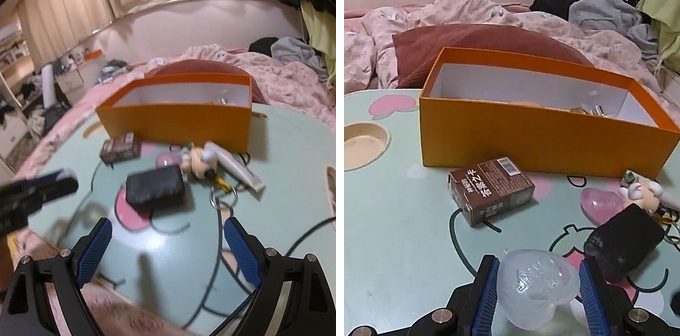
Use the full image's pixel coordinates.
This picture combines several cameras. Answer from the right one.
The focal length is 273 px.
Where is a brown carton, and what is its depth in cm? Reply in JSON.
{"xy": [491, 191], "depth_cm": 19.3}
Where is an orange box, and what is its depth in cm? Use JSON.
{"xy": [539, 137], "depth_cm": 21.7}
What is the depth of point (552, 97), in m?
0.32
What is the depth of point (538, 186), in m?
0.24
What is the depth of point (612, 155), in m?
0.24
